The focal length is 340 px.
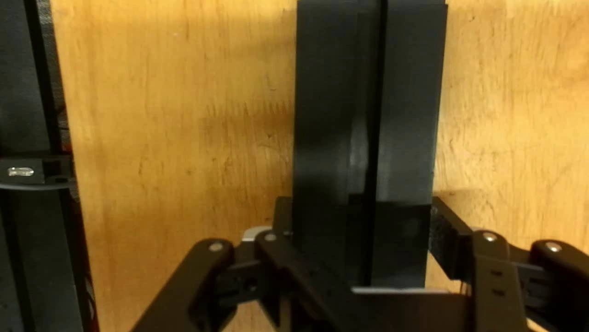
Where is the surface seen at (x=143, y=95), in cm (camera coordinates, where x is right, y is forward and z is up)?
(-7.7, 17.0, 3.6)

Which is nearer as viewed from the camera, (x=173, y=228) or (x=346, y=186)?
(x=346, y=186)

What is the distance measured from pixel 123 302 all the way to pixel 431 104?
18.8cm

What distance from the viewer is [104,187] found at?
17.8 centimetres

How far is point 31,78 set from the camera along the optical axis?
28.1 cm

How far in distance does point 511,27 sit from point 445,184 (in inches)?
3.20

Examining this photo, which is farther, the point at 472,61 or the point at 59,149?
the point at 59,149

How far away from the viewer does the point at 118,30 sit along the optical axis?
0.543 feet

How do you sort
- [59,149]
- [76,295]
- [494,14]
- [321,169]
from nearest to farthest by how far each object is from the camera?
[321,169], [494,14], [59,149], [76,295]

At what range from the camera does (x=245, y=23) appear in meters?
0.16

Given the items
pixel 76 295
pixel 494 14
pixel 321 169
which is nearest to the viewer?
pixel 321 169

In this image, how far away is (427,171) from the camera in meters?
0.14

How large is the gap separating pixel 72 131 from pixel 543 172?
242 mm

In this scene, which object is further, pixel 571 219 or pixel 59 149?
pixel 59 149

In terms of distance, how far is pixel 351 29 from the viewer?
0.436ft

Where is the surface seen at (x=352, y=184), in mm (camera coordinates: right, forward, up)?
(26, 156, -7)

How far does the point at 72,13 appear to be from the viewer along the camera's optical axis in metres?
0.16

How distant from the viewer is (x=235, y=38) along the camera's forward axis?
16.5cm

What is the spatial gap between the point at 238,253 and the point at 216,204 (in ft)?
0.21

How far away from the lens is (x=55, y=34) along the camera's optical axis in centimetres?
16.7

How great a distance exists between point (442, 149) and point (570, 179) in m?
0.07

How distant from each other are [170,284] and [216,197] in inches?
3.29

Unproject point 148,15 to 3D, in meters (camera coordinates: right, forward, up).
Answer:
(-0.072, 0.164, 0.074)
